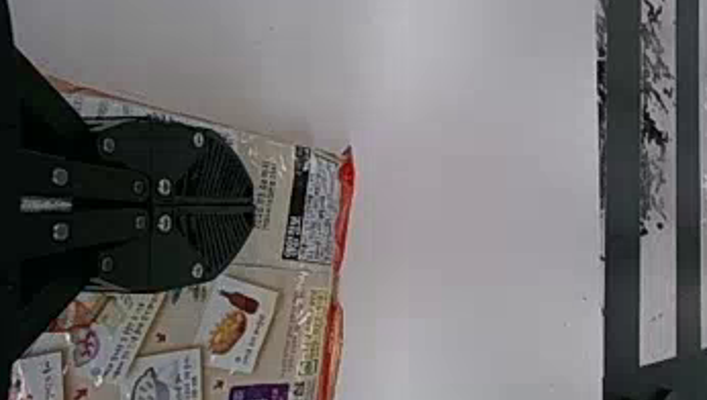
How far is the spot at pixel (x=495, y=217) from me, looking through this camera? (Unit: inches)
15.1

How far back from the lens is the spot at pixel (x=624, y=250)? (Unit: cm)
192.2

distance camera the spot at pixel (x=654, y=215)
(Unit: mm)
2098

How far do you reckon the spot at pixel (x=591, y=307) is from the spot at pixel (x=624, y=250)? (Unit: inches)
69.7

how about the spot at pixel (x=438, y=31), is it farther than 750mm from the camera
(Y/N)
N

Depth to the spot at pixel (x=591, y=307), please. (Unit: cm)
45.4

